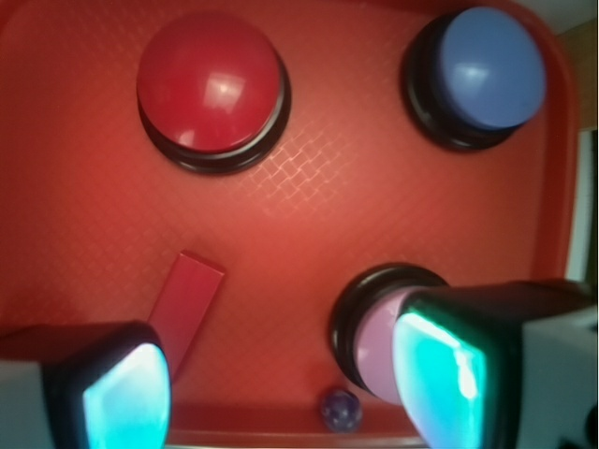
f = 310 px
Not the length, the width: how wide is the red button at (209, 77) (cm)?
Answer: 7.1 cm.
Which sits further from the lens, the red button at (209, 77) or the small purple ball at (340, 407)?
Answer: The small purple ball.
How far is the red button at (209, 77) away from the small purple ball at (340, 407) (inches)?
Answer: 7.8 in.
